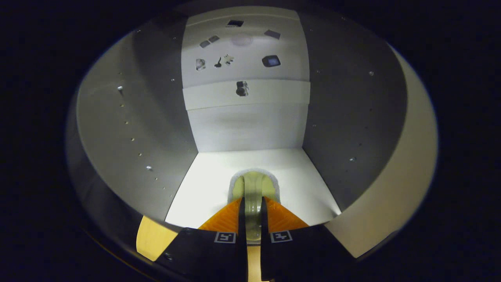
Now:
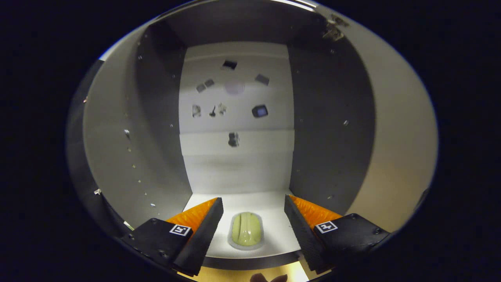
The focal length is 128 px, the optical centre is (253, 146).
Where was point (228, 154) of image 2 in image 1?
[236, 103]
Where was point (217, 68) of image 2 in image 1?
[222, 27]
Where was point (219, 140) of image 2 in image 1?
[226, 90]
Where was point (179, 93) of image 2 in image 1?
[182, 51]
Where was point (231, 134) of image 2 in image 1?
[239, 83]
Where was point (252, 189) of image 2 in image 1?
[262, 145]
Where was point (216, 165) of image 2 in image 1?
[223, 118]
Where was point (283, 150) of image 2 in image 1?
[297, 102]
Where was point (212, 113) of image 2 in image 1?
[217, 64]
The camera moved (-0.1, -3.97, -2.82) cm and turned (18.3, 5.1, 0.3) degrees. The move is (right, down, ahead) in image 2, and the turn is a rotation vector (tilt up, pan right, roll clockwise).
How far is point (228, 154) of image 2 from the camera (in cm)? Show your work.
In image 1: (236, 103)
Lens distortion: too large to triangulate
Depth ~ 33.9 cm
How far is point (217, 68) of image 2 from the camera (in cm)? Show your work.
In image 1: (222, 27)
Lens distortion: too large to triangulate
Depth ~ 29.7 cm
